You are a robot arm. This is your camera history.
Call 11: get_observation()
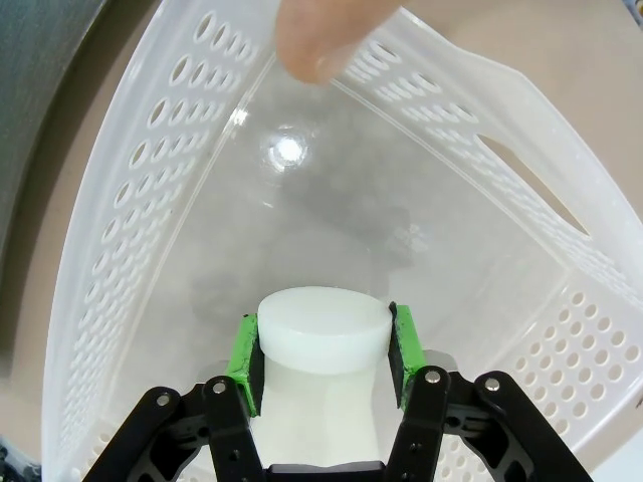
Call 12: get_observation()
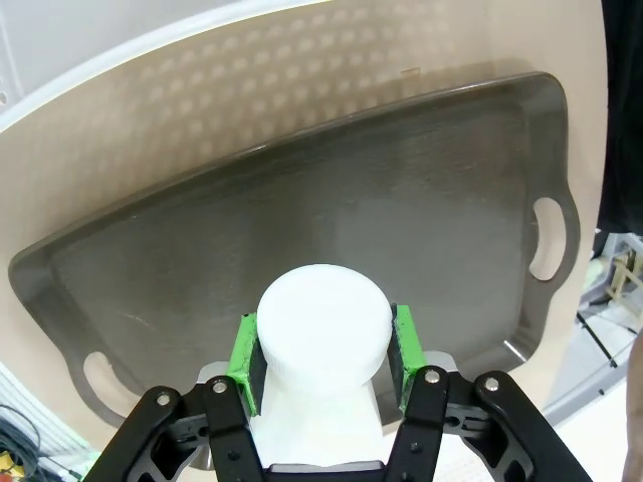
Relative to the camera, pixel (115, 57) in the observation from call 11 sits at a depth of 12.3 cm.
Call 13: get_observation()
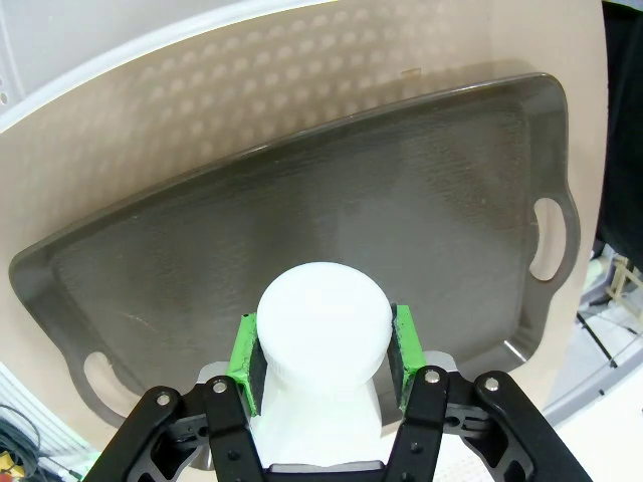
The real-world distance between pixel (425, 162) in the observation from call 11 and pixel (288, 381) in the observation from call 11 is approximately 10.1 cm.
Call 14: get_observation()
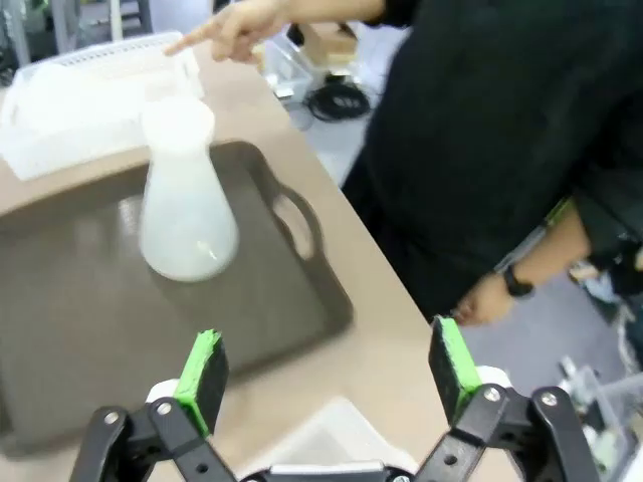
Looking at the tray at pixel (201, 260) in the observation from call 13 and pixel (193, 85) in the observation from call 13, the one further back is the tray at pixel (201, 260) in the observation from call 13.
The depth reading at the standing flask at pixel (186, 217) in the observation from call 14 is 29.8 cm.
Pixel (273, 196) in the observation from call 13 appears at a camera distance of 21.2 cm.
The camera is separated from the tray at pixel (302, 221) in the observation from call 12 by 22.5 cm.
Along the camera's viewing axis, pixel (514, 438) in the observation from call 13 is 7.5 cm out.
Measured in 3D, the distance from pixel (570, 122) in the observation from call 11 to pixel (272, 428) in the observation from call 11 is 18.9 cm.
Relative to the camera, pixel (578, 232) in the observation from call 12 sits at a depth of 23.5 cm.
